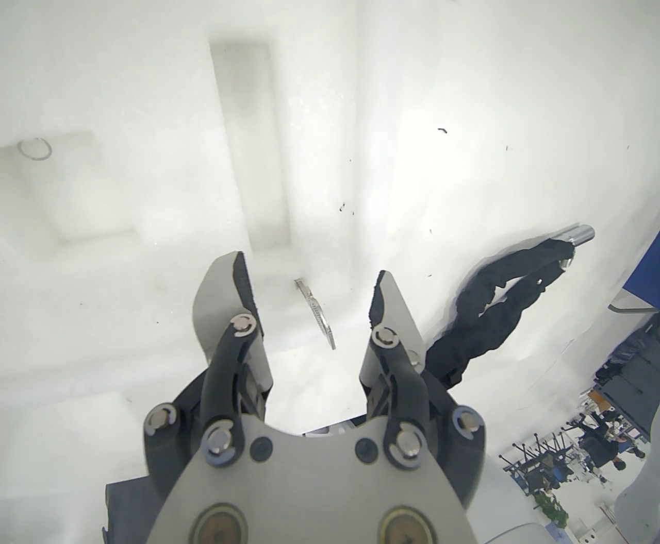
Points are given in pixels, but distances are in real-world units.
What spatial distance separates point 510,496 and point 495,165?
1.672 feet

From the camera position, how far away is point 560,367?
267.1 centimetres

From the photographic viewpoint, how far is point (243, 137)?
12.0 centimetres

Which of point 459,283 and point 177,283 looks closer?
point 177,283

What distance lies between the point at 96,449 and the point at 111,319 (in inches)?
9.00

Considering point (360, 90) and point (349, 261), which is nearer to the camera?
point (360, 90)

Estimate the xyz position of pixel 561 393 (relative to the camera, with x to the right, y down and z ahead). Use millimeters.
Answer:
(3539, 1691, 3266)

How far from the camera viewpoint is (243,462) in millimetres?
56

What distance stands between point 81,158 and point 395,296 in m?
0.141

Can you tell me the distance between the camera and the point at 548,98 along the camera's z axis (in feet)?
0.519

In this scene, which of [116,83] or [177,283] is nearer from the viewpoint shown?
[116,83]

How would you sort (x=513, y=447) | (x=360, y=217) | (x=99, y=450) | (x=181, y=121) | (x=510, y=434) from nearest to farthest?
(x=181, y=121) < (x=360, y=217) < (x=99, y=450) < (x=510, y=434) < (x=513, y=447)

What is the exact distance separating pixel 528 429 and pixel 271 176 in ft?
18.348

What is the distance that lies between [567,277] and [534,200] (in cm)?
17.5

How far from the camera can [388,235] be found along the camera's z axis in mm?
186

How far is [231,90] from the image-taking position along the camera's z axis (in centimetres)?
10.9

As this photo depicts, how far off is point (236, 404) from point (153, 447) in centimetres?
2.6

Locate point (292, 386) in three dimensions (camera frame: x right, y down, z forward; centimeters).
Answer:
(-2.4, 11.7, 26.0)

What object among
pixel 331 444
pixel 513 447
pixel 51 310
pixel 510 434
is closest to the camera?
pixel 331 444

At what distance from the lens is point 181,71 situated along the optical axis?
82mm

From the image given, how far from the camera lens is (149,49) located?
0.076 m

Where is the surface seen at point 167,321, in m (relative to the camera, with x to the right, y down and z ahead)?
(-0.082, 0.025, 0.134)

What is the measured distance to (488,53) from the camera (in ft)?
0.438
